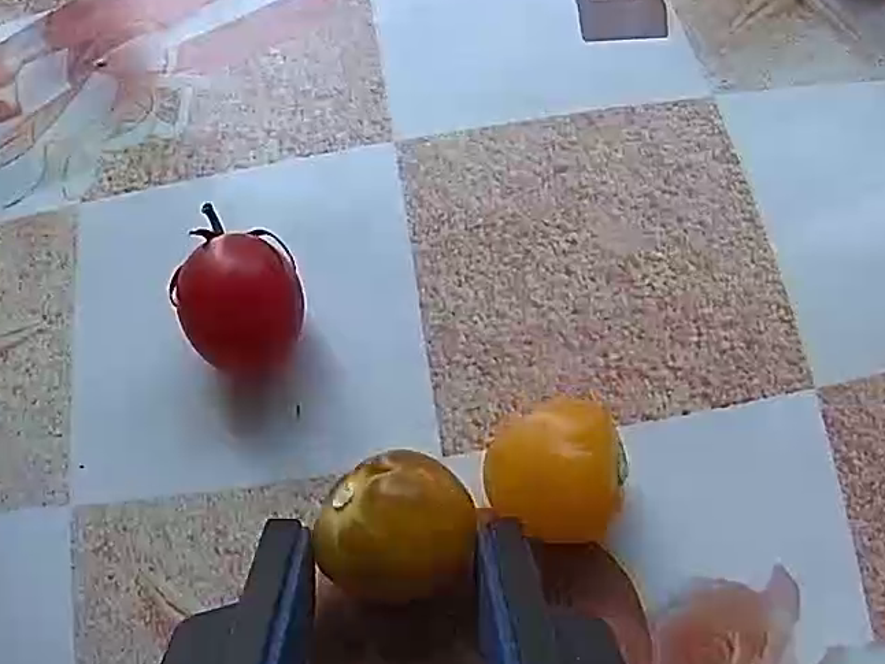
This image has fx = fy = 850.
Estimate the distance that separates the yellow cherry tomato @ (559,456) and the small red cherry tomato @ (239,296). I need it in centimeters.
5.6
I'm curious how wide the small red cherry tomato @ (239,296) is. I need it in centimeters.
2.3
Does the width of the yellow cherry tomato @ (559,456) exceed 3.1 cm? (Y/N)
N
